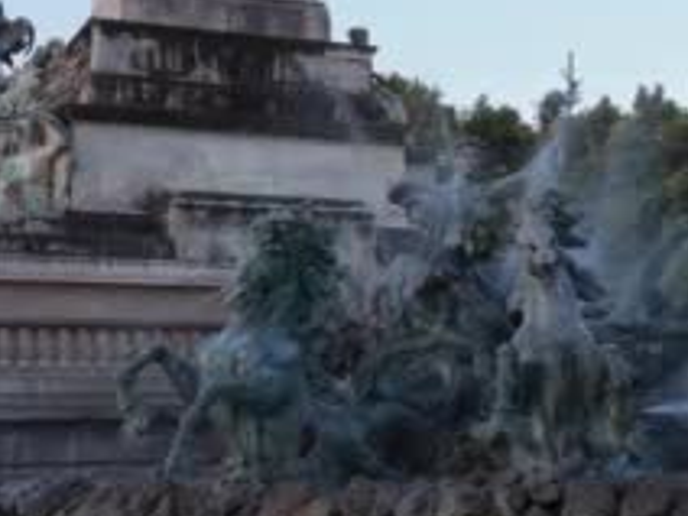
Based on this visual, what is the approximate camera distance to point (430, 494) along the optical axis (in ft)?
33.6

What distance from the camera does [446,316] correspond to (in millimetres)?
13378

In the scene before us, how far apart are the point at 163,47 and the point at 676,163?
95.8 feet

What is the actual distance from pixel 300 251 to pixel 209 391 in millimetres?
1349

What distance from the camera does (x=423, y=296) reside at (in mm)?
13508

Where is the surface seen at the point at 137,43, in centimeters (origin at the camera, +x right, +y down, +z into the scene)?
(-296, -309, 2310)

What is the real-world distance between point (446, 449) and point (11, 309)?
9.32m

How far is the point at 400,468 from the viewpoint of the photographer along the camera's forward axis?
495 inches

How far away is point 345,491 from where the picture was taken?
10664 mm

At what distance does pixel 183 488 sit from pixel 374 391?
213 cm

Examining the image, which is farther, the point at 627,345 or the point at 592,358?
the point at 627,345

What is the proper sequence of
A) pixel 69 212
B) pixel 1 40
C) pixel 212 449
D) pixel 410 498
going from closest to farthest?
pixel 410 498
pixel 212 449
pixel 69 212
pixel 1 40

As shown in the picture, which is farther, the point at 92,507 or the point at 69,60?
the point at 69,60

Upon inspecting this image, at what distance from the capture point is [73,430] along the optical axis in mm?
16815

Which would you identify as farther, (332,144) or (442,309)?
(332,144)

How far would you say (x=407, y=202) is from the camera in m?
14.4

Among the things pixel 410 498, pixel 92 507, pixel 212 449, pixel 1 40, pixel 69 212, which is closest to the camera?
pixel 410 498

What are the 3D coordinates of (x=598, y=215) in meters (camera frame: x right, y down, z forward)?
(3.35, -0.56, 20.63)

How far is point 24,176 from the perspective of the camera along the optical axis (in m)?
22.4

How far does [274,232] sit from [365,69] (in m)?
12.9

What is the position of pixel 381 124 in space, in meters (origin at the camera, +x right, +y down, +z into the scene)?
(0.58, -2.04, 24.29)

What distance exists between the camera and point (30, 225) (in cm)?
2152

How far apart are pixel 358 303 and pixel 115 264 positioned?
5.81 metres
